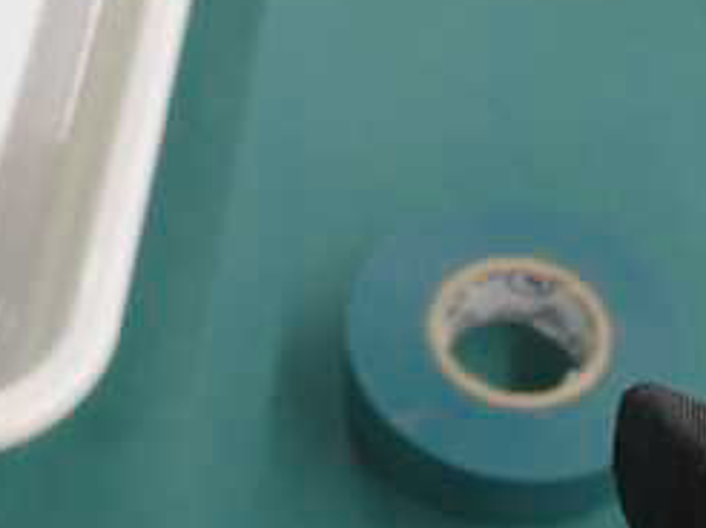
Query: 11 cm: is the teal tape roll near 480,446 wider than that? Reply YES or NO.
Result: NO
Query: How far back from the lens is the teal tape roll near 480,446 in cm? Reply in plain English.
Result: 36.2 cm, roughly.
